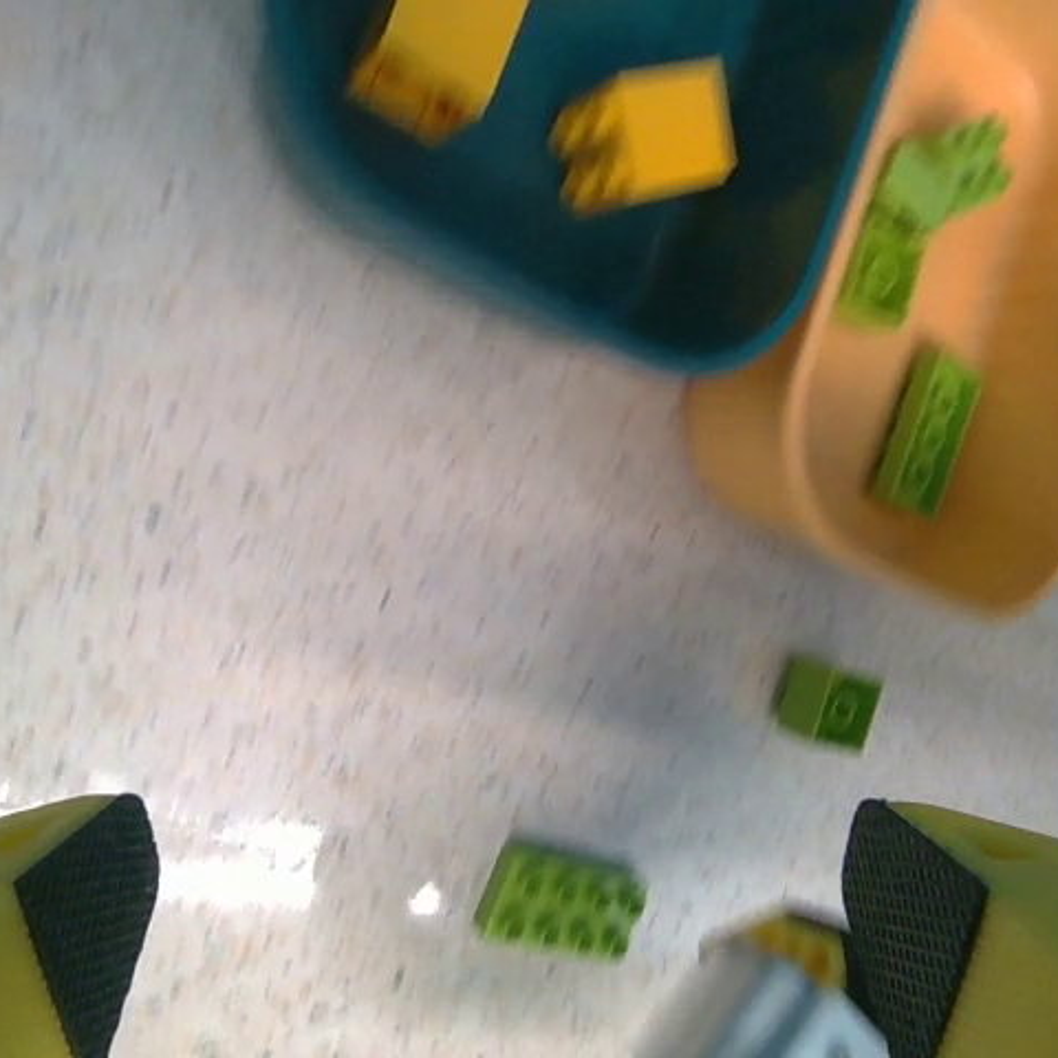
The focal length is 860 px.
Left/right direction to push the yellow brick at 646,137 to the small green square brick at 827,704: right.
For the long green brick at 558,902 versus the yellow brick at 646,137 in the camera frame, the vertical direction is down.
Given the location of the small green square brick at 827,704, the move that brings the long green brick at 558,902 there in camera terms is 109 mm right, 61 mm up and 38 mm forward.
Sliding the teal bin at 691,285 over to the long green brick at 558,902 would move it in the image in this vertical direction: down.
